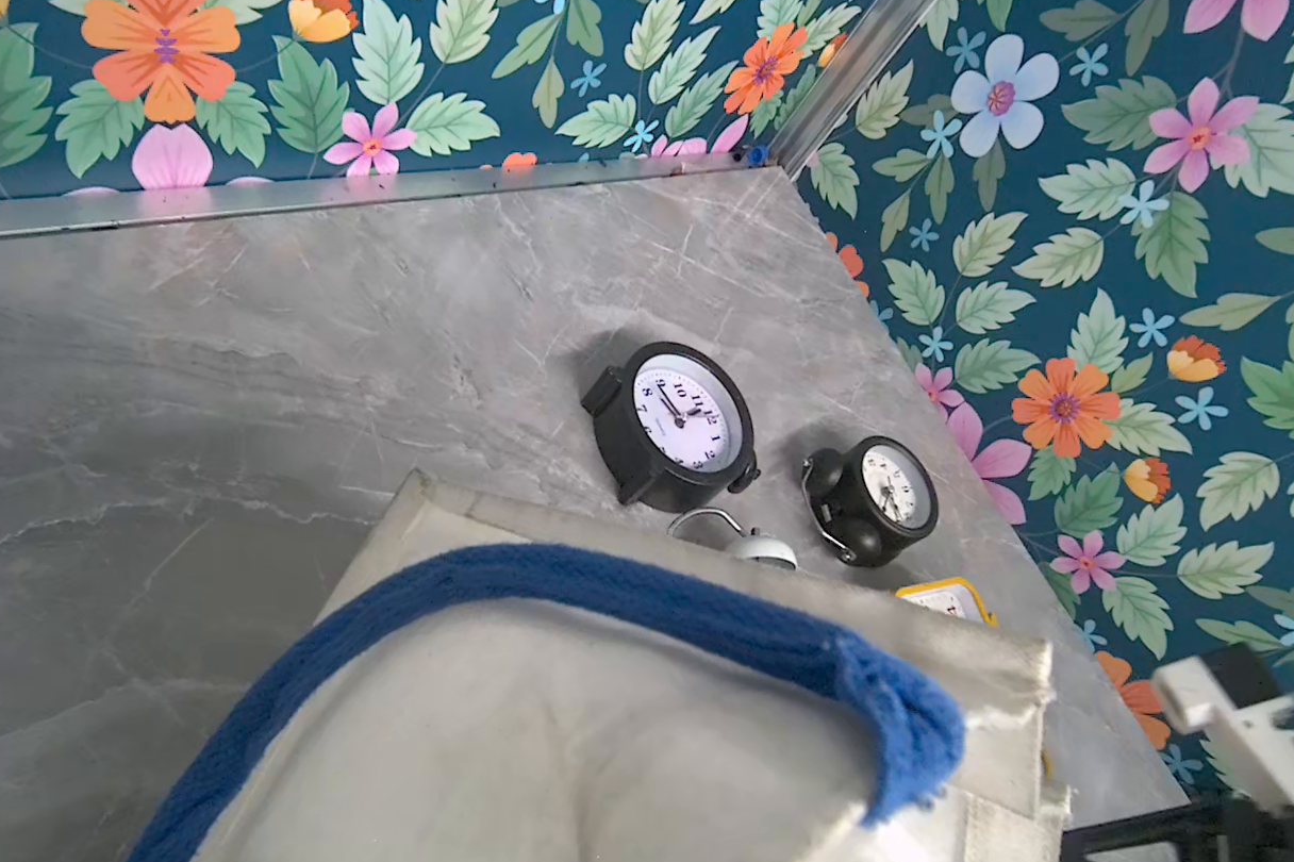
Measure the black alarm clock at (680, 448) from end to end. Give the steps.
Actual size ≈ 10.8 cm
Edge pixels: (640, 347), (703, 505)
Size in the image = √((703 − 640)² + (505 − 347)²) = 170 px
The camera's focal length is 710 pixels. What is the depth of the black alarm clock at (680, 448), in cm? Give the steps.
Depth = focal length × actual size ÷ size in the image = 710 × 10.8 ÷ 170 = 45.1 cm
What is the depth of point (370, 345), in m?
0.43
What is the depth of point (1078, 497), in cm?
66.2
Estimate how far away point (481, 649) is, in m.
0.14
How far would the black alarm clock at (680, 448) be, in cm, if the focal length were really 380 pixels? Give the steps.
Depth = focal length × actual size ÷ size in the image = 380 × 10.8 ÷ 170 = 24.1 cm
